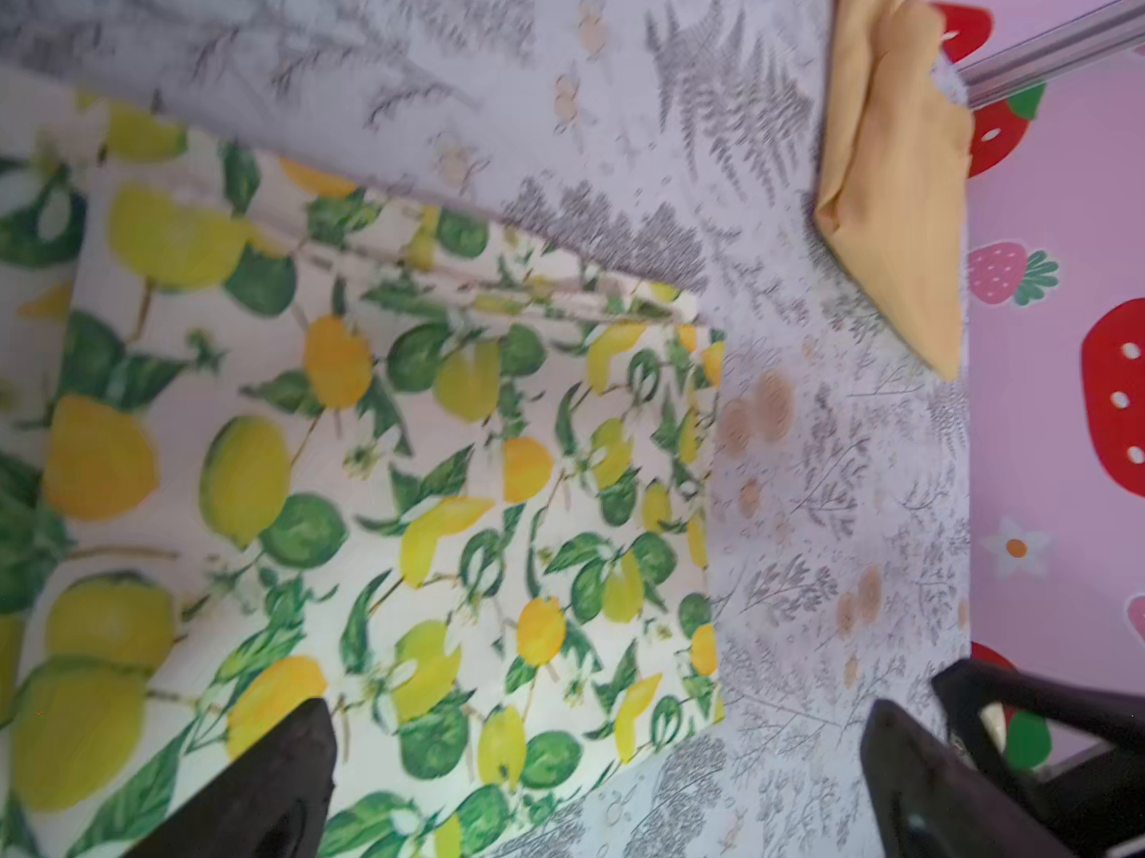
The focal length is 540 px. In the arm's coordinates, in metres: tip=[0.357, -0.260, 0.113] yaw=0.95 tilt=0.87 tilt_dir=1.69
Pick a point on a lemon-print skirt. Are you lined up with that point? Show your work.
Lemon-print skirt: at (306, 439)
Going straight down, the gripper lands at: (407, 625)
Offset right in the image: about -0.028 m
Offset up in the image: about 0.050 m
Image right, in the arm's axes = (cos(yaw), sin(yaw)) = (cos(0.95), sin(0.95)) = (0.582, 0.813)
Image up, in the arm's axes = (-sin(yaw), cos(yaw)) = (-0.813, 0.582)
Move = offset right * image right + offset up * image up = -0.028 * (0.582, 0.813) + 0.050 * (-0.813, 0.582) = (-0.057, 0.006) m
New position = tip + move = (0.357, -0.260) + (-0.057, 0.006) = (0.300, -0.254) m
Distance to move = sqrt((-0.057)^2 + 0.006^2) = 0.057 m
Lined up (within 0.02 m)? 0.057 >= 0.02, so no
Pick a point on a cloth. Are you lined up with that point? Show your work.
Cloth: at (898, 134)
Going straight down, the gripper lands at: (407, 625)
Offset right in the image: about 0.294 m
Offset up in the image: about 0.237 m
Image right, in the arm's axes = (cos(yaw), sin(yaw)) = (cos(0.95), sin(0.95)) = (0.582, 0.813)
Image up, in the arm's axes = (-sin(yaw), cos(yaw)) = (-0.813, 0.582)
Move = offset right * image right + offset up * image up = 0.294 * (0.582, 0.813) + 0.237 * (-0.813, 0.582) = (-0.022, 0.377) m
New position = tip + move = (0.357, -0.260) + (-0.022, 0.377) = (0.335, 0.117) m
Distance to move = sqrt((-0.022)^2 + 0.377^2) = 0.378 m
Lined up (within 0.02 m)? 0.378 >= 0.02, so no
